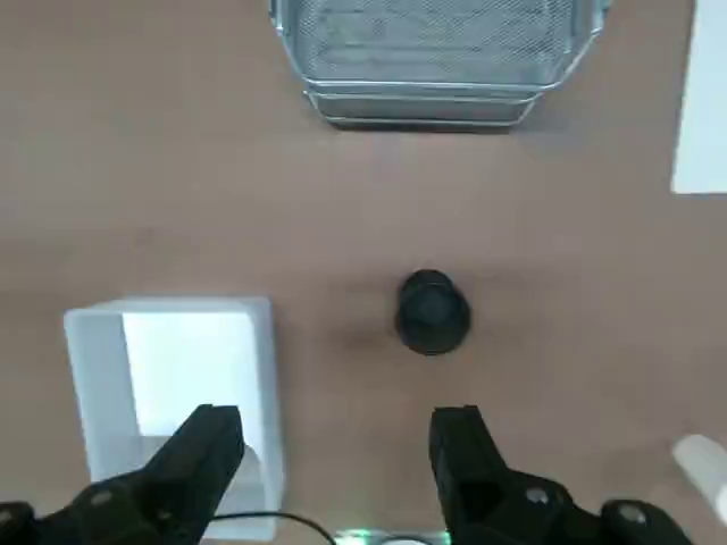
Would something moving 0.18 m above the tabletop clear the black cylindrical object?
Yes
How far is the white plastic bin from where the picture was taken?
0.650 m
